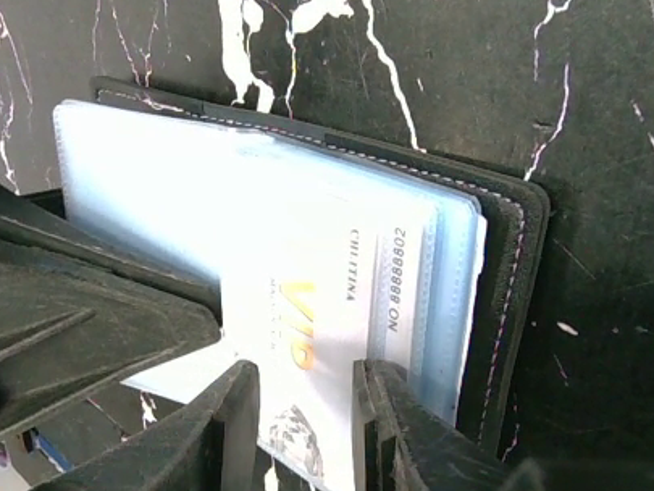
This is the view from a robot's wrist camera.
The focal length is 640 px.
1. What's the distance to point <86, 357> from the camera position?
I'd estimate 180 mm.
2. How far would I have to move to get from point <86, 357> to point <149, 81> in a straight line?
87 mm
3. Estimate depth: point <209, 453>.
I'd say 89 mm.
